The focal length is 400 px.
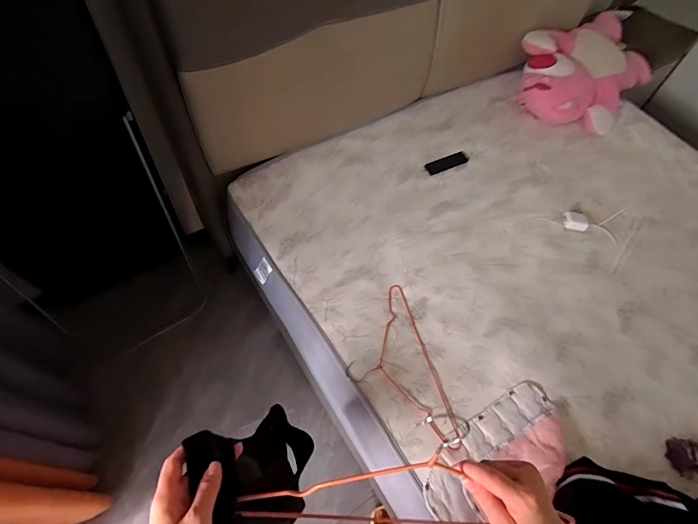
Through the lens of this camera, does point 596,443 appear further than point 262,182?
No

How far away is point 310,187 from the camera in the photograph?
43.79 inches

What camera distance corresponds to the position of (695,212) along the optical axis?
114.5 centimetres

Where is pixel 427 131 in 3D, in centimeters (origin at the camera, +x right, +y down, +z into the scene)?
(24.5, -40.5, 123.1)

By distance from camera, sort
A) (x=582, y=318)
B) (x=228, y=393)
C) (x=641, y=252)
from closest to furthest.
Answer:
(x=582, y=318) → (x=641, y=252) → (x=228, y=393)

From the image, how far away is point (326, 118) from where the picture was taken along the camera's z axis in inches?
50.38

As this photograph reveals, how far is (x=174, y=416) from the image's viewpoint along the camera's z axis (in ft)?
4.002

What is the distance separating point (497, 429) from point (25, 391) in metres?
1.091

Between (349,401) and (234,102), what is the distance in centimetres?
96.3

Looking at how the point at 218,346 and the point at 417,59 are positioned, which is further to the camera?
the point at 218,346

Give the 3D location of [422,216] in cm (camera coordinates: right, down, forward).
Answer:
(20.3, -12.5, 109.5)

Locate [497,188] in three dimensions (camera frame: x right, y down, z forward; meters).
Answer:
(0.433, -0.215, 1.152)

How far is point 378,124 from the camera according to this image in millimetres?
1220

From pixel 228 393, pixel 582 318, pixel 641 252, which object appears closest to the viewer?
pixel 582 318

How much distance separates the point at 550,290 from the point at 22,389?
4.299 ft

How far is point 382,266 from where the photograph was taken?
1014 millimetres

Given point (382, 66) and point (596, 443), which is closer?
point (596, 443)

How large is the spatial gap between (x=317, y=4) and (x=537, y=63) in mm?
705

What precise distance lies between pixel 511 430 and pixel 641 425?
292mm

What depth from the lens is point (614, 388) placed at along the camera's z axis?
2.906 ft

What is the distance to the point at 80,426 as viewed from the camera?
1.069 m

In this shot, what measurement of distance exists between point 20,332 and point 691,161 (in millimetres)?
1901

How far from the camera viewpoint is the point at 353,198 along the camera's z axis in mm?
1109
